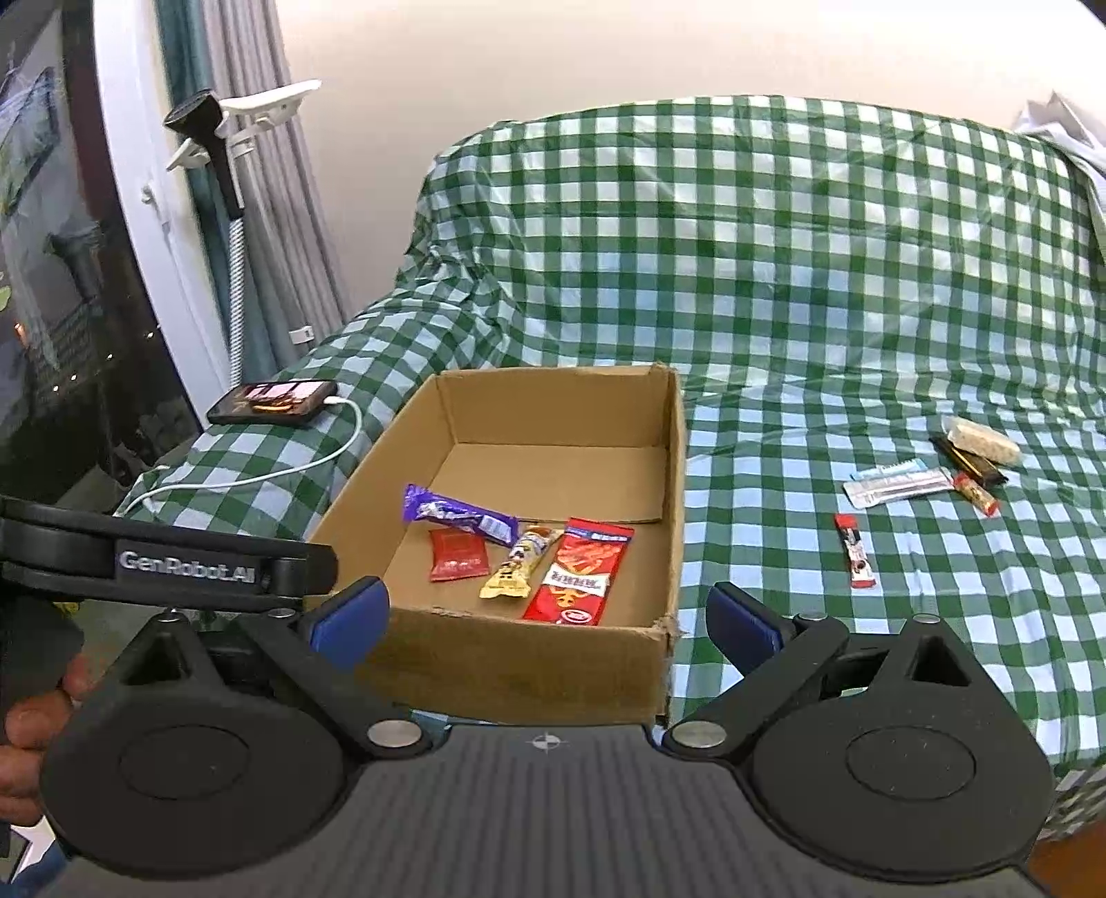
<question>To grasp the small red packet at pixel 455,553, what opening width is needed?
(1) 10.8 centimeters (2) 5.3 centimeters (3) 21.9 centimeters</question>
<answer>(2)</answer>
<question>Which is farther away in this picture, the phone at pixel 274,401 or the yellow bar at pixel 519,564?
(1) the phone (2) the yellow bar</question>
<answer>(1)</answer>
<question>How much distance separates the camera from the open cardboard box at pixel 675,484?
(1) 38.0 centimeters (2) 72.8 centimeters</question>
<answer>(1)</answer>
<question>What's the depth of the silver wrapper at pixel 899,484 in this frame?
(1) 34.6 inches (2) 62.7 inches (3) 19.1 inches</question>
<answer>(3)</answer>
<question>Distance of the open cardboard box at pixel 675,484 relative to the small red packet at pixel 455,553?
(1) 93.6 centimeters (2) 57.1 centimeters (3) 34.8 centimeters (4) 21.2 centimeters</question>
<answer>(4)</answer>
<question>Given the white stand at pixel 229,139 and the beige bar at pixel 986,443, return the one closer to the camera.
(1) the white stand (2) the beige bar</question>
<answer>(2)</answer>
